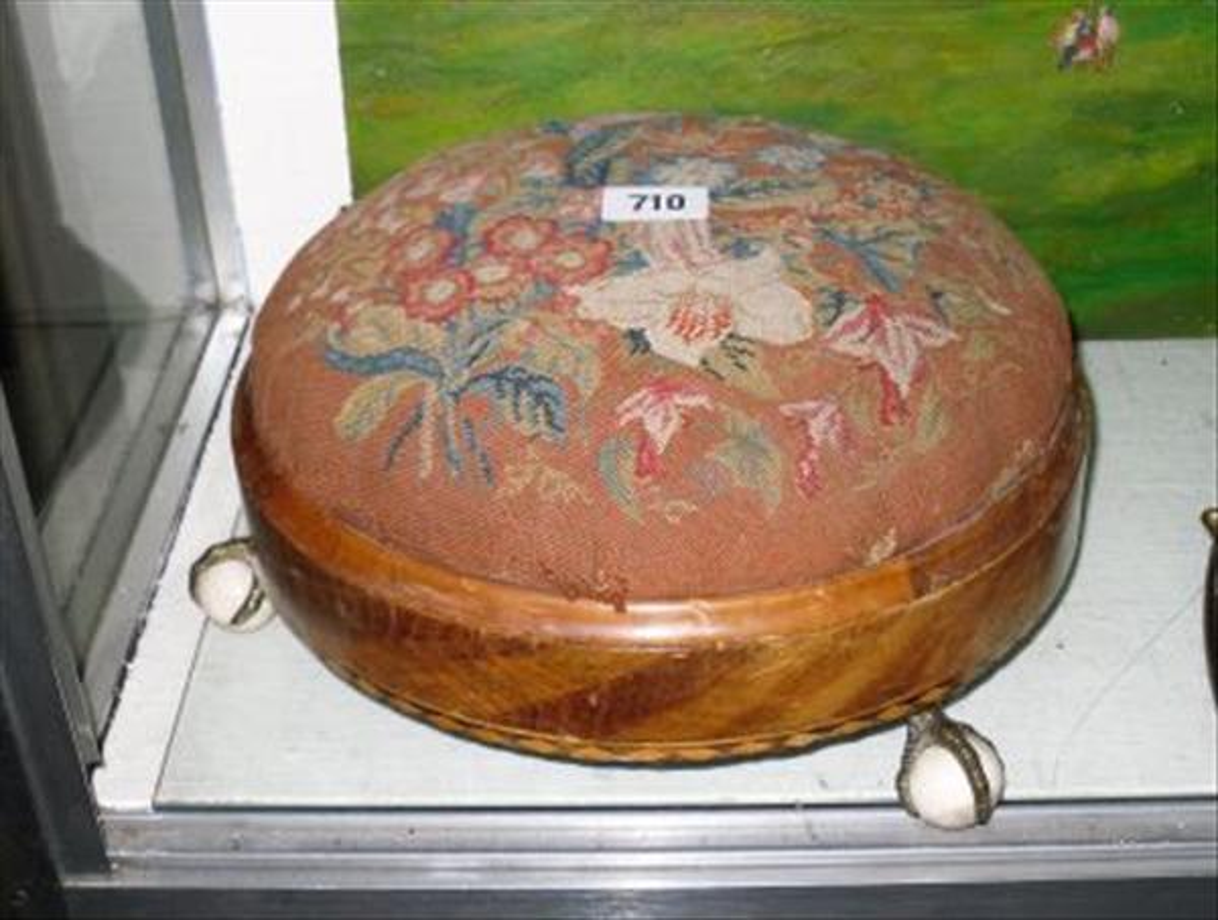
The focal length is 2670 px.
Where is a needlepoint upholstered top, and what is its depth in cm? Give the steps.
Location: (650, 427)
Edges: (242, 470), (1070, 390)
Span in the image = sqrt((1070 - 242)^2 + (470 - 390)^2) = 832 px
Physical span ≈ 31.4 cm
Depth = focal length * physical span / span in the image = 2670 * 31.4 / 832 = 100.8 cm
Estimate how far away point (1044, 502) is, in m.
1.027
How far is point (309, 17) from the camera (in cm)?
125.7
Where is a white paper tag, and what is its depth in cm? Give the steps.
Location: (654, 204)
Edges: (601, 204), (709, 202)
Span in the image = sqrt((709 - 601)^2 + (204 - 202)^2) = 108 px
Physical span ≈ 4.4 cm
Depth = focal length * physical span / span in the image = 2670 * 4.4 / 108 = 108.8 cm
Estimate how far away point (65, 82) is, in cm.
120.2
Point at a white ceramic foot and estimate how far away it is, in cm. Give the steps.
Location: (949, 772)
Edges: (920, 713), (975, 825)
Span in the image = sqrt((975 - 920)^2 + (825 - 713)^2) = 125 px
Physical span ≈ 4.9 cm
Depth = focal length * physical span / span in the image = 2670 * 4.9 / 125 = 104.7 cm
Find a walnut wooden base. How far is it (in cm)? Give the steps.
Location: (666, 644)
Edges: (301, 638), (1038, 620)
Span in the image = sqrt((1038 - 301)^2 + (638 - 620)^2) = 737 px
Physical span ≈ 27.6 cm
Depth = focal length * physical span / span in the image = 2670 * 27.6 / 737 = 100.0 cm
